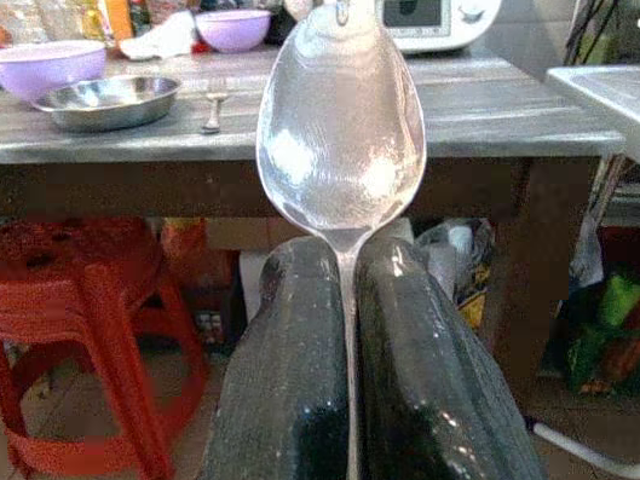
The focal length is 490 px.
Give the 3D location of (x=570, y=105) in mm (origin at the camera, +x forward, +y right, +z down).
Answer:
(537, 269, -145)

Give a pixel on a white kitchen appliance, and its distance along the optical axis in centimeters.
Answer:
(425,0), 78.6 centimeters

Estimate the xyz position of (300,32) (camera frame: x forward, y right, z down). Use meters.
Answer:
(0.124, -0.005, -0.053)

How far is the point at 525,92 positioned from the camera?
0.595m

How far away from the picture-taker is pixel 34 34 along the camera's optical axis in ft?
3.124

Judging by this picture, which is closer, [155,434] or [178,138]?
[178,138]

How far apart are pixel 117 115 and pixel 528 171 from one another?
0.413 metres

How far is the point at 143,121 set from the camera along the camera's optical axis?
20.10 inches

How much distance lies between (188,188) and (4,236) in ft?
1.794

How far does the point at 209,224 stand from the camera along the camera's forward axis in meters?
1.074

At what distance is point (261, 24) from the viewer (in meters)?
0.895

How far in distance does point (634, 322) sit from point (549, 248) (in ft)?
1.970

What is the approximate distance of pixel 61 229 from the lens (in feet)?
2.844

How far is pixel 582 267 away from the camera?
0.818 m

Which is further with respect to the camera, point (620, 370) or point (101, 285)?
point (620, 370)

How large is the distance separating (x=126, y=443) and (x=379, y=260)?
0.944 meters

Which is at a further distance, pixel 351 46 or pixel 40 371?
pixel 40 371

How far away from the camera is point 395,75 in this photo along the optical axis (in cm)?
12.1
